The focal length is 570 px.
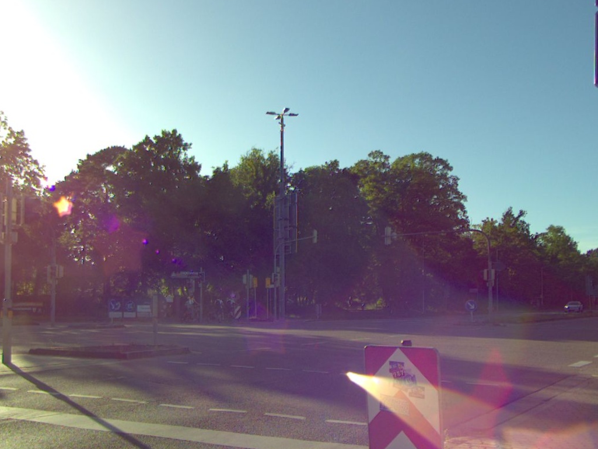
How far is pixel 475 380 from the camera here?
386 inches

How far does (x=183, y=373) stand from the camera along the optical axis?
916 centimetres

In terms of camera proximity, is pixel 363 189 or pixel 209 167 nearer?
pixel 209 167

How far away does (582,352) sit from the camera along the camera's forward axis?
15.2 m

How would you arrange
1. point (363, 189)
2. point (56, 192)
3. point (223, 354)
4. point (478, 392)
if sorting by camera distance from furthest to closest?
point (363, 189), point (56, 192), point (223, 354), point (478, 392)

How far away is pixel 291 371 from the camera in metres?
9.93

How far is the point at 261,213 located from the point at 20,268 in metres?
23.4

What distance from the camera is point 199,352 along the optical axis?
40.1 feet

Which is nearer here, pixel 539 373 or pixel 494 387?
pixel 494 387

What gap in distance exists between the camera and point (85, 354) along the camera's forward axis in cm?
1130

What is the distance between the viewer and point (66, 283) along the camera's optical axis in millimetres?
44738

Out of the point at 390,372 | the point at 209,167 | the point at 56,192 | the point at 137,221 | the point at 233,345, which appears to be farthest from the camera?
the point at 56,192

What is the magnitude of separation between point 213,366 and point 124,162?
53.1 m

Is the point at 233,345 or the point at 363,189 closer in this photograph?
the point at 233,345

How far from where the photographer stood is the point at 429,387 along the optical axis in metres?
8.86

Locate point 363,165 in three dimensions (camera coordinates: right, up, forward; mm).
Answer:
(8635, 7729, 82986)

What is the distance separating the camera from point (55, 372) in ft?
28.9

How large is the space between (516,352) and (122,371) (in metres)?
9.80

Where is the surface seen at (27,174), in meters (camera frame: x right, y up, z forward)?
(-24.75, 4.48, 49.84)

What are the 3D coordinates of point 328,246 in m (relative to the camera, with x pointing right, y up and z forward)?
(3.02, -2.33, 62.93)

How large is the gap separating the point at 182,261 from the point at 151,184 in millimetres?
13143

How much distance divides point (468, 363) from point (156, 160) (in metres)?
51.2

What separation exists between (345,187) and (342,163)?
10.6 ft
